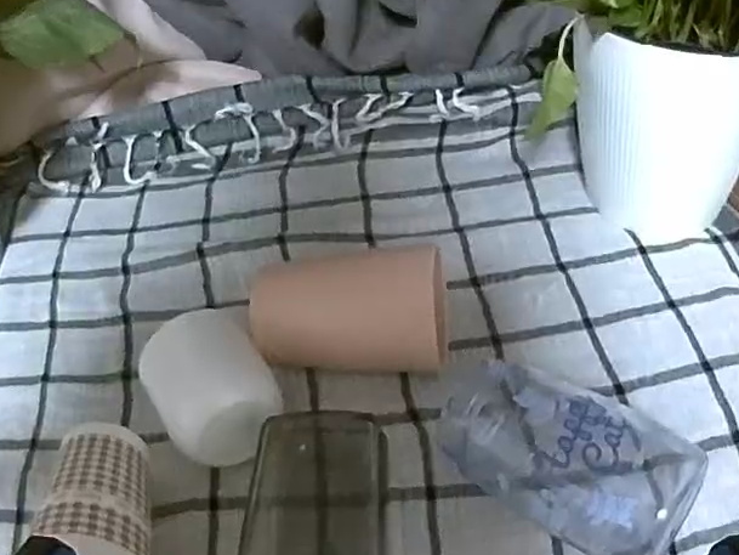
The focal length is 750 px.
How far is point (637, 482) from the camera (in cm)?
30.3
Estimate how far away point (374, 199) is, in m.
0.557
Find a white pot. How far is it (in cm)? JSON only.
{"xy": [670, 124], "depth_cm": 42.7}
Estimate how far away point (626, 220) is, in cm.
50.7
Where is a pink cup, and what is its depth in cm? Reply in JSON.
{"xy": [347, 306], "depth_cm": 40.3}
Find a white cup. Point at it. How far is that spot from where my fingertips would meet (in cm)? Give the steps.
Where the fingertips would meet: pixel (396, 534), depth ≈ 12.9 cm
White cup: pixel (210, 384), depth ≈ 37.1 cm
Ahead = object depth - fingertip depth = 37.1 - 12.9 = 24.2 cm
Right of the fingertips ≈ -9.2 cm
Down from the fingertips ≈ -0.8 cm
Straight-line distance = √(ahead² + right² + down²) = √(24.2² + (-9.2)² + (-0.8)²) = 25.9 cm
